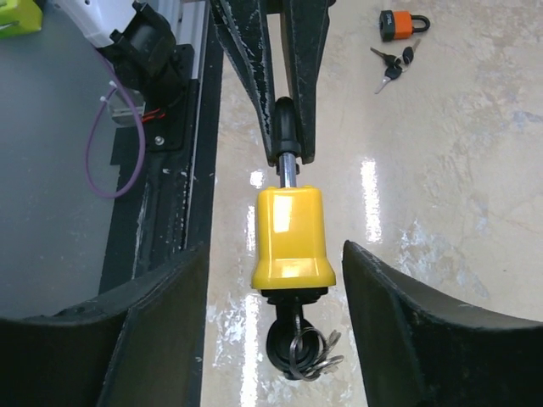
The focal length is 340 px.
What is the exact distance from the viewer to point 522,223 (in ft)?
1.30

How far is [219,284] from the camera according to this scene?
432 millimetres

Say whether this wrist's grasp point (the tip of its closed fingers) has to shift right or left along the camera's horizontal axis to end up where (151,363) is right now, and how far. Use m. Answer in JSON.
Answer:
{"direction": "left", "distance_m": 0.030}

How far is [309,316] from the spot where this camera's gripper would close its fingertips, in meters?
0.28

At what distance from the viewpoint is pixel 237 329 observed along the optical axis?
1.348 feet

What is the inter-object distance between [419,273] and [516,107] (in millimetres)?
267

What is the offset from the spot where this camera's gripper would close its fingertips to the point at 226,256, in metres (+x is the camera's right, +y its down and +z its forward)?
(-0.066, 0.045, 0.293)

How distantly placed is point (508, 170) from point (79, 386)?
49.5 cm

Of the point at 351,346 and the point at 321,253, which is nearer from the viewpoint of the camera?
the point at 321,253

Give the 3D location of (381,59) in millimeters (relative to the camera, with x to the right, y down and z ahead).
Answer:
(156, -226, 502)

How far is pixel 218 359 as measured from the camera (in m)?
0.40

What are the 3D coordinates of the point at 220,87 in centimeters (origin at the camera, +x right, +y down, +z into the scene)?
(-9.3, -19.4, 53.4)

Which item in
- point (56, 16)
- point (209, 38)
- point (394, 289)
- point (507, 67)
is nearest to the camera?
point (394, 289)

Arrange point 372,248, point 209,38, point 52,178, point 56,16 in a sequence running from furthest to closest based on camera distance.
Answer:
1. point 56,16
2. point 209,38
3. point 52,178
4. point 372,248

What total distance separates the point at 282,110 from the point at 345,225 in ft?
1.05

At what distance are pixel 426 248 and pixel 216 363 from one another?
0.29m

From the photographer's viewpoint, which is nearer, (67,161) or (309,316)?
(309,316)

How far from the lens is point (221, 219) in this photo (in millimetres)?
461

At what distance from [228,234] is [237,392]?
0.19 meters

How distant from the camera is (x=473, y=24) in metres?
0.50

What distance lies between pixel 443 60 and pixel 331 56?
0.16 m

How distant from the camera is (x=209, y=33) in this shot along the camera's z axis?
57.9cm

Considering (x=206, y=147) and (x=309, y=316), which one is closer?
(x=309, y=316)

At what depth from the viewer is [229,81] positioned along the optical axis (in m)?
0.53

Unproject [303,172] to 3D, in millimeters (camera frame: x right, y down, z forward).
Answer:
(35, -50, 464)

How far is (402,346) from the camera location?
0.257ft

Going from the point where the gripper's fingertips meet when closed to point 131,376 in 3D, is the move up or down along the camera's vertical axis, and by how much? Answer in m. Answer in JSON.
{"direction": "down", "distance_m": 0.019}
